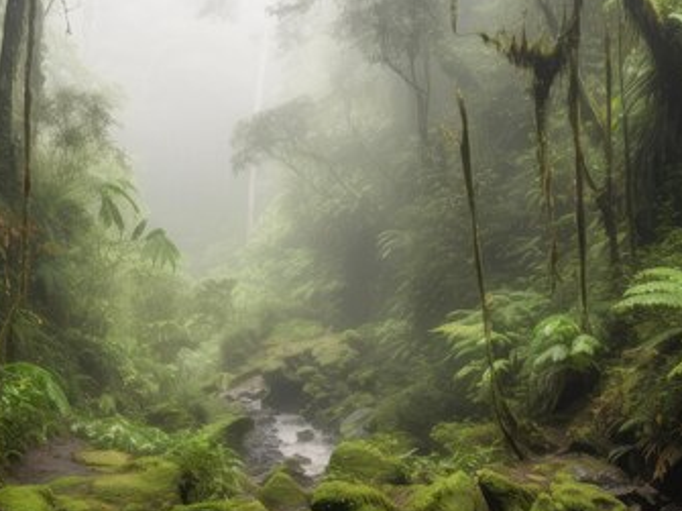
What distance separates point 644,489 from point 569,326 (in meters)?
2.16

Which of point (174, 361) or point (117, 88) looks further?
point (117, 88)

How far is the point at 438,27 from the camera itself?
16665 mm

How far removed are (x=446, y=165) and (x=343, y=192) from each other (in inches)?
230

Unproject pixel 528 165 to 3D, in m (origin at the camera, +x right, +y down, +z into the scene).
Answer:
(3.47, -1.66, 12.92)

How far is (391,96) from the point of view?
21.5 meters

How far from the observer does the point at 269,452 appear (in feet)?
34.7

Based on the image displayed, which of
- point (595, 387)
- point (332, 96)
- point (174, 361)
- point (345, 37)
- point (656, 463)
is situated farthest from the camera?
point (332, 96)

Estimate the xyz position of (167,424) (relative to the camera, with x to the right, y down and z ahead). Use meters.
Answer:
(-2.53, 2.48, 10.27)

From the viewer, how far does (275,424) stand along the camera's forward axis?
505 inches

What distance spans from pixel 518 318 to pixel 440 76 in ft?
39.0

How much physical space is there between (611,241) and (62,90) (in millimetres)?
10374

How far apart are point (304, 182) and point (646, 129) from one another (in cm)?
1468

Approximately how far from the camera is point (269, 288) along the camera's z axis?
20828 mm

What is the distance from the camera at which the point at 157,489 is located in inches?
219

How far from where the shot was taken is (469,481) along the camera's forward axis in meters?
5.98

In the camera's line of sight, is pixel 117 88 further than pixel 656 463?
Yes

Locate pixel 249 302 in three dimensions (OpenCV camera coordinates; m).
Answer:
(-2.55, 1.31, 19.56)

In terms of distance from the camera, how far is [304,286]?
19.7 m

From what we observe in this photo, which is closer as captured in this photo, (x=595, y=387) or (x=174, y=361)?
(x=595, y=387)

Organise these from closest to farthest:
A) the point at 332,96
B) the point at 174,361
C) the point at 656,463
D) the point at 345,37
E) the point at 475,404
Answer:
the point at 656,463 → the point at 475,404 → the point at 174,361 → the point at 345,37 → the point at 332,96

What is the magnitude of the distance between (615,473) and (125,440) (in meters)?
5.00

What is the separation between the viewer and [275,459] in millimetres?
10235
